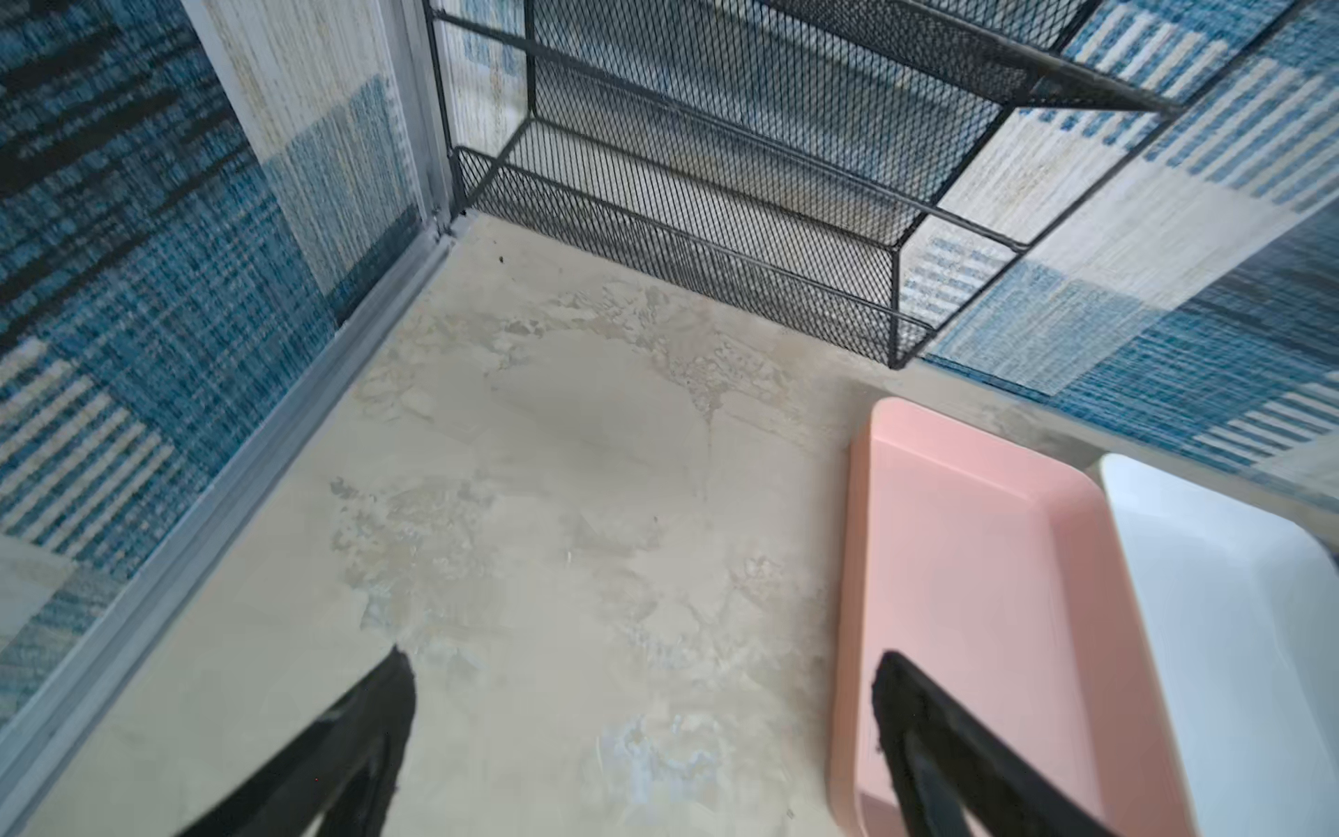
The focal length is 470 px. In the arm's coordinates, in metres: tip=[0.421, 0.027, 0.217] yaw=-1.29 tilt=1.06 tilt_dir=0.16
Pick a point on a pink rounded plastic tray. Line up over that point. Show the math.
Pink rounded plastic tray: at (983, 573)
Spot straight below the gripper: (564, 711)
Offset right in the image ≈ 0.295 m
Offset up in the image ≈ 0.078 m
Image right, in the arm's axes = (cos(yaw), sin(yaw)) = (cos(-1.29), sin(-1.29)) = (0.277, -0.961)
Image up, in the arm's axes = (-sin(yaw), cos(yaw)) = (0.961, 0.277)
Move = offset right * image right + offset up * image up = 0.295 * (0.277, -0.961) + 0.078 * (0.961, 0.277) = (0.157, -0.262) m
Goal = tip + move = (0.421, 0.027) + (0.157, -0.262) = (0.578, -0.235) m
Distance to move = sqrt(0.157^2 + (-0.262)^2) = 0.305 m
Already lined up (within 0.02 m)? 0.305 >= 0.02, so no
